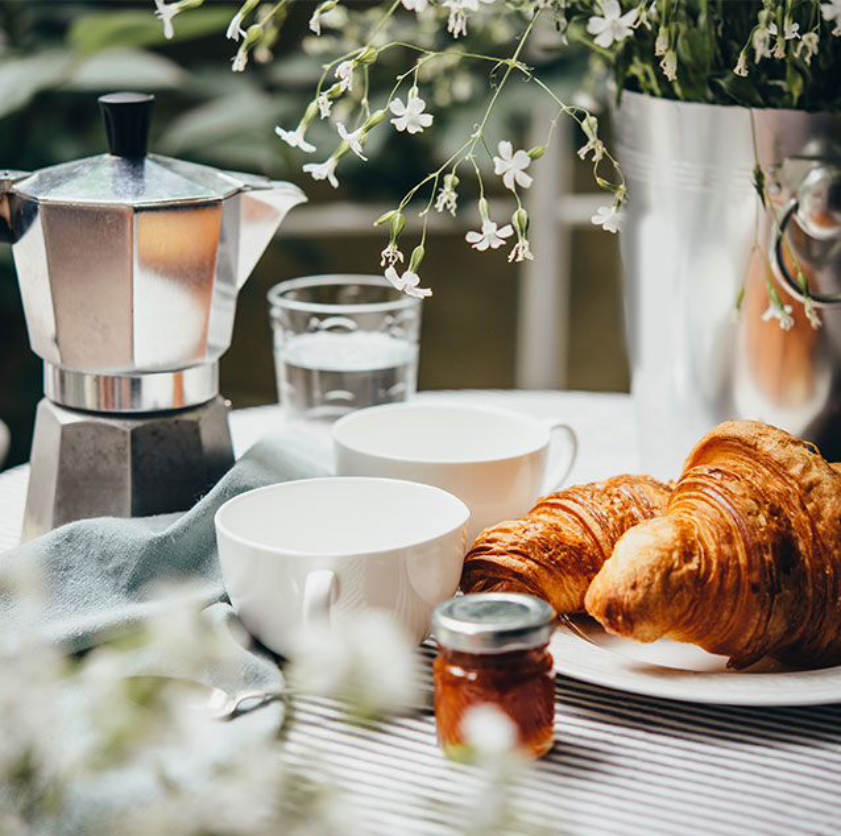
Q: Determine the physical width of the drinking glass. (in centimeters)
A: 7.7 centimeters
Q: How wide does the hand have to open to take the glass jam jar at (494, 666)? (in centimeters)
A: 4.0 centimeters
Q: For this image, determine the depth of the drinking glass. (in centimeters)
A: 100.6 centimeters
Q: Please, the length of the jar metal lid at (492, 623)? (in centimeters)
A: 4.2 centimeters
